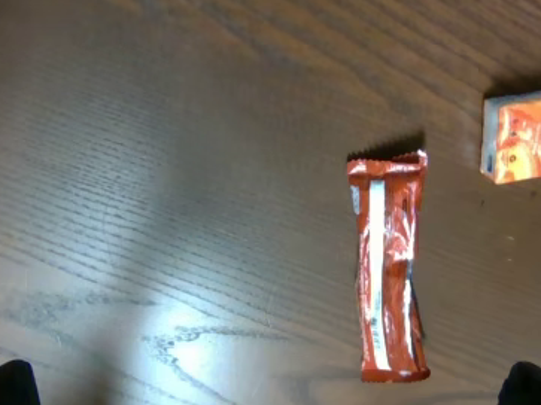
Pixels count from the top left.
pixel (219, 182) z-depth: 32.1 centimetres.
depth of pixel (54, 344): 34.5 centimetres.
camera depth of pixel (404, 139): 32.5 centimetres.
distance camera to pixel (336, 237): 34.3 centimetres.
